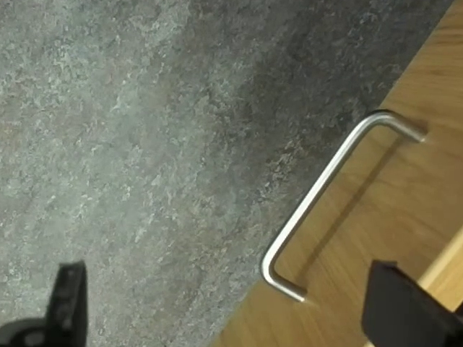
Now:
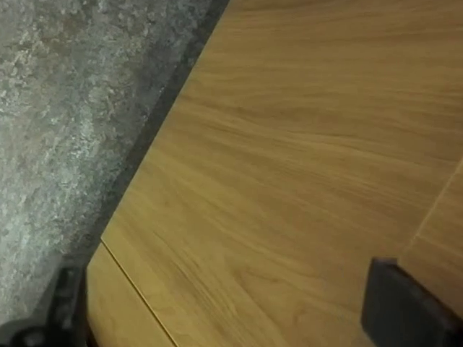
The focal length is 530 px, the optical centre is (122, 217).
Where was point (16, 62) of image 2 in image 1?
[281, 162]
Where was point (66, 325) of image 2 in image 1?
on the gripper
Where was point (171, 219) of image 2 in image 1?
hidden
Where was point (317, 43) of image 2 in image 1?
out of view
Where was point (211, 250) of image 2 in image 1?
hidden
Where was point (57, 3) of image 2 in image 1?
[319, 119]
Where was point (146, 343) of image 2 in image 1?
out of view
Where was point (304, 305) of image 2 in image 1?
out of view
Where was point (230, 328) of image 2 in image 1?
out of view
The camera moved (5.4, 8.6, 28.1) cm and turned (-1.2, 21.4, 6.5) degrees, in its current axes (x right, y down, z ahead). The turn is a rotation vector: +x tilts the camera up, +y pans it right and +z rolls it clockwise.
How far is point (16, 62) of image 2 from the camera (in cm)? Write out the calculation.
Match in image 1: (281, 162)
Lens distortion: small
With the camera's turn undone = (281, 162) rotated by (1.2, -21.4, -6.5) degrees = (71, 147)
Disparity in y = 147 - 62 = 85 px
Pixels from centre = 147 - 217 = -70 px
Depth = (focal length · move down - pixels from centre · move ahead) / disparity = (530 · 8.6 - (-70) · 28.1) / 85 = (4558 - (-1967)) / 85 = 6525 / 85 = 76.8 cm
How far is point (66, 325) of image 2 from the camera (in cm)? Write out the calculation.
Match in image 1: it moves with the camera, so can't triangulate
Depth ≈ 12.7 cm
